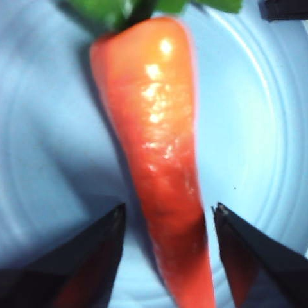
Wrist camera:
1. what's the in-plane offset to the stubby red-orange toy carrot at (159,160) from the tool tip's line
Just 0.2 inches left and 1.0 inches up.
